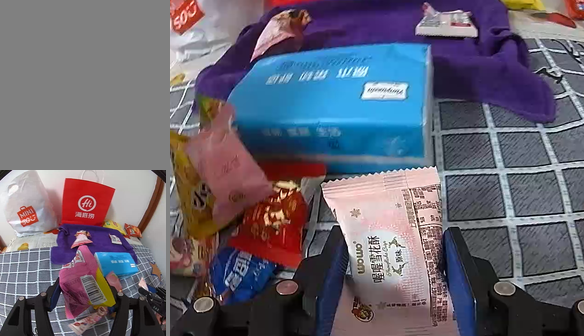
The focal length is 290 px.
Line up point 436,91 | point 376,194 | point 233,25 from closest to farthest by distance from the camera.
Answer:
point 376,194 → point 436,91 → point 233,25

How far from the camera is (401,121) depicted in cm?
15.1

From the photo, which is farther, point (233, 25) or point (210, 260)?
point (233, 25)

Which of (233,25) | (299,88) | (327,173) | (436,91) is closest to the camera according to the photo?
(299,88)

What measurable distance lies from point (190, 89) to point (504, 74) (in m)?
0.39

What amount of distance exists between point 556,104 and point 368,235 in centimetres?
20.2

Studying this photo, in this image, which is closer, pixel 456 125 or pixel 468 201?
pixel 468 201

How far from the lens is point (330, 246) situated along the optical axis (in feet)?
0.34

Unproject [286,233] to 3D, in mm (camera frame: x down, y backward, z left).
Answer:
(40, -166, 56)

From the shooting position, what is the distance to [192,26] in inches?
14.89

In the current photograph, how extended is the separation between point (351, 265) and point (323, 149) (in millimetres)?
94

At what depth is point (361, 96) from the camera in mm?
164

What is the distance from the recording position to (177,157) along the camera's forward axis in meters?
0.17

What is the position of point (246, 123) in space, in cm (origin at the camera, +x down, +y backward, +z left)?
(-2.9, -17.6, 8.8)

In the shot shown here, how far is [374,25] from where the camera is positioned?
33.7 cm

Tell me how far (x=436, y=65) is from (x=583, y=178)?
141 mm

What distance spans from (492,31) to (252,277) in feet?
0.89

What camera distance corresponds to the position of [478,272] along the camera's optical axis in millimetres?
85

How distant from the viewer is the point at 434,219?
0.372 ft

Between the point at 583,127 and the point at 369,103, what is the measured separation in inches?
6.74

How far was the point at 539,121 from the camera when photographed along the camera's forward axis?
0.656ft

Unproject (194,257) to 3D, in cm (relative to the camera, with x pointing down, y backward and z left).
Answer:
(6.3, -16.5, 13.0)

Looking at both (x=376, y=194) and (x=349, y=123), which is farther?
(x=349, y=123)
